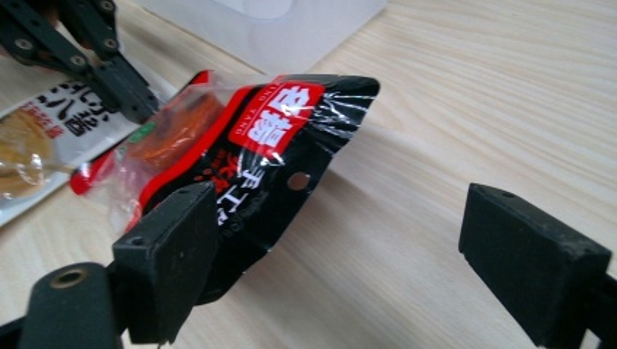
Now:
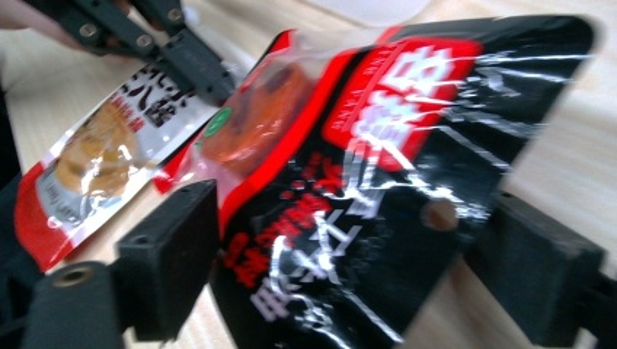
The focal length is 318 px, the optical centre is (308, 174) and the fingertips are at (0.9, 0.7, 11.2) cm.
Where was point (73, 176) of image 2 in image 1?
out of view
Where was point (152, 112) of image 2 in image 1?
[73, 122]
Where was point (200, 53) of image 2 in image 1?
[130, 77]
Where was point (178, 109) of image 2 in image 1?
[100, 122]
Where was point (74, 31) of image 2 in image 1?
[8, 42]
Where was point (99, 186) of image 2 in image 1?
[5, 186]
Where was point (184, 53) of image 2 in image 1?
[115, 75]
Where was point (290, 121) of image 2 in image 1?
[203, 130]
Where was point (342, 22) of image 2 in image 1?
[249, 68]
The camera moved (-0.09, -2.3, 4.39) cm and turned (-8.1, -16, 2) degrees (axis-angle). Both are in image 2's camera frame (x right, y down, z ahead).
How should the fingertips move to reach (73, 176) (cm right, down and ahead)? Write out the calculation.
Match in image 1: out of view, so can't triangulate
Estimated depth ≈ 17.6 cm
Right of the camera ≈ -13.2 cm
Down from the camera ≈ 0.1 cm
From the fingertips = (right, down, depth) - fingertips = (-13.2, 0.1, 17.6) - (0.9, 0.7, 11.2) = (-14.1, -0.6, 6.4) cm
Between the fingers? no
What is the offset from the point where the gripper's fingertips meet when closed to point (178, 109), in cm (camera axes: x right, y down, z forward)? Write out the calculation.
Match in image 1: (100, 122)
Lens distortion: small
Corrected for the turn = (100, 122) rotated by (8.1, 16, -2) degrees = (203, 89)
Parallax in x = 203 - 178 = 25 px
Pixels from centre = 203 - 308 = -105 px
Depth = (focal length × move right - pixels from centre × move ahead) / parallax = (318 × (-0.09) - (-105) × 4.39) / 25 = (-28.62 - (-460.95)) / 25 = 432.33 / 25 = 17.3 cm
Right of the camera = (x - centre x) × depth / focal length = (178 - 308) × 17.3 / 318 = -7.1 cm
Down from the camera = (y - centre y) × depth / focal length = (109 - 174) × 17.3 / 318 = -3.5 cm
From the fingertips = (right, down, depth) - fingertips = (-7.1, -3.5, 17.3) - (0.9, 0.7, 11.2) = (-8.0, -4.2, 6.1) cm
Between the fingers? no
